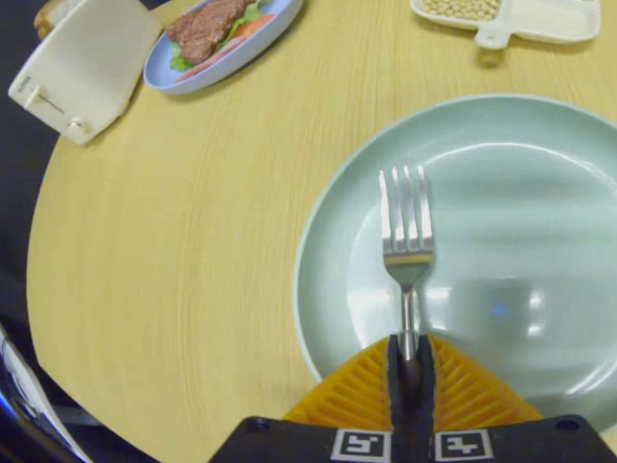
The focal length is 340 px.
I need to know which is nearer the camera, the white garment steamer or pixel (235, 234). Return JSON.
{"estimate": null}
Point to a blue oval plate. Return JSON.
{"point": [253, 45]}
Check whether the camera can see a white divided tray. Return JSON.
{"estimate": true}
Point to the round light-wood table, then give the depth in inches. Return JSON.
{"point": [180, 229], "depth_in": 10}
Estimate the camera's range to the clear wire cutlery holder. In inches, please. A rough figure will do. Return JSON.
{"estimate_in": null}
